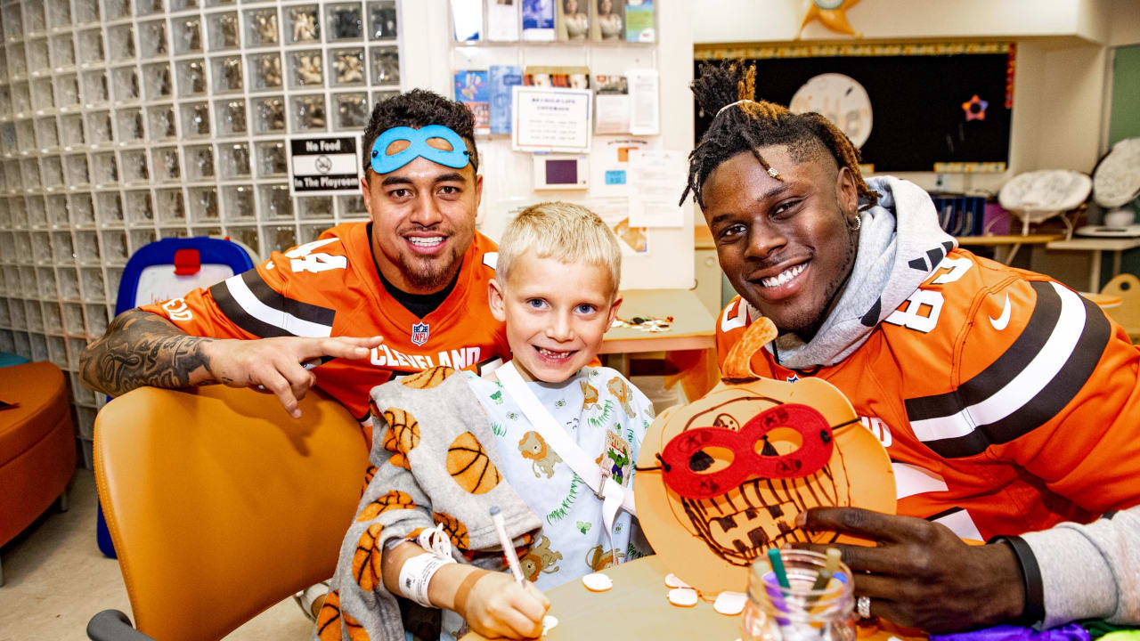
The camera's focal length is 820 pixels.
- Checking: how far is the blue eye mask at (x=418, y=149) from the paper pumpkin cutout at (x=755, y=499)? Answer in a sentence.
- From the blue eye mask at (x=418, y=149) to the paper pumpkin cutout at (x=755, y=499) it is 818 millimeters.
